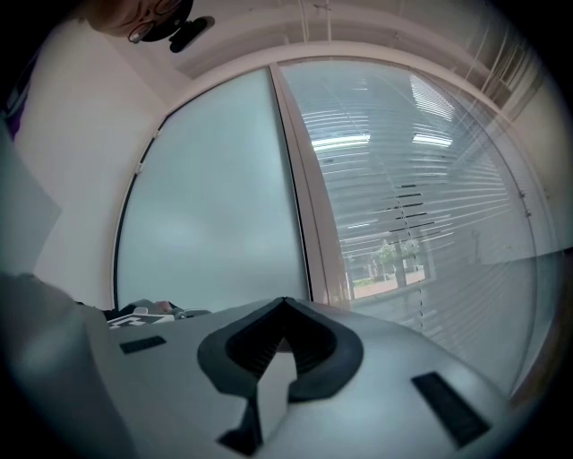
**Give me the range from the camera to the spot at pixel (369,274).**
8.4 in

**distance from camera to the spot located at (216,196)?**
13.1 in

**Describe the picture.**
A fisheye view looks past a dark gripper over a pale surface towards a frosted panel and a glass pane with white blinds, set in a white room.

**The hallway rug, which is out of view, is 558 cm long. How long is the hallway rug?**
558 cm

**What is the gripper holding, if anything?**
Nothing that can be seen

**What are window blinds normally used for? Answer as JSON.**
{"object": "window blinds", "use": "blocking or controlling light and giving privacy"}

